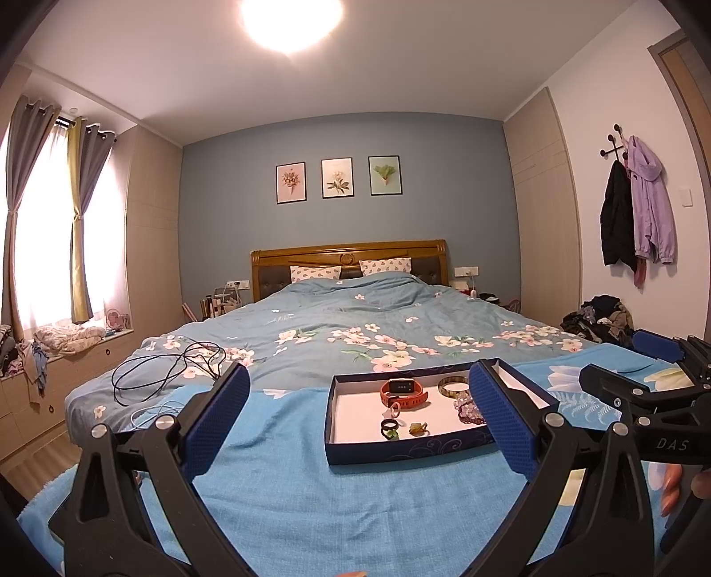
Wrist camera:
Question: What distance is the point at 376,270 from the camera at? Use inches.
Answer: The point at 376,270 sits about 89.0 inches away.

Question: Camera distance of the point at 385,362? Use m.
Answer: Estimated at 0.681 metres.

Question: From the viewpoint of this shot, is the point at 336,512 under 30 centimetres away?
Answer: Yes

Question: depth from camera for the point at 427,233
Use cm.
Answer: Its depth is about 247.4 centimetres.

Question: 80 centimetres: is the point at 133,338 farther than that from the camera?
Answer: Yes

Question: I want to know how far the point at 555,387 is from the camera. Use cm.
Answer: Somewhere near 34.3 centimetres.

